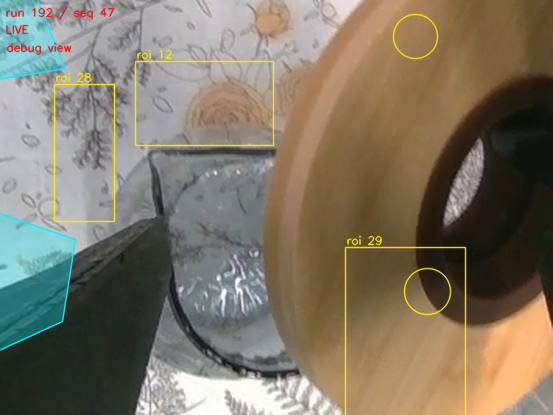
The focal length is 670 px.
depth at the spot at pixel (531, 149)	14.6 cm
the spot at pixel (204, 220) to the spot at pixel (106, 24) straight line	13.3 cm
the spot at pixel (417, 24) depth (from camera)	11.9 cm
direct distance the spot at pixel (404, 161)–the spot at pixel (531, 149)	3.8 cm
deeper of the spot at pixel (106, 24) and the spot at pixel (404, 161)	the spot at pixel (106, 24)
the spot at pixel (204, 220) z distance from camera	21.7 cm
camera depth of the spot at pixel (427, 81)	12.5 cm
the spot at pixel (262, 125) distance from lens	32.2 cm
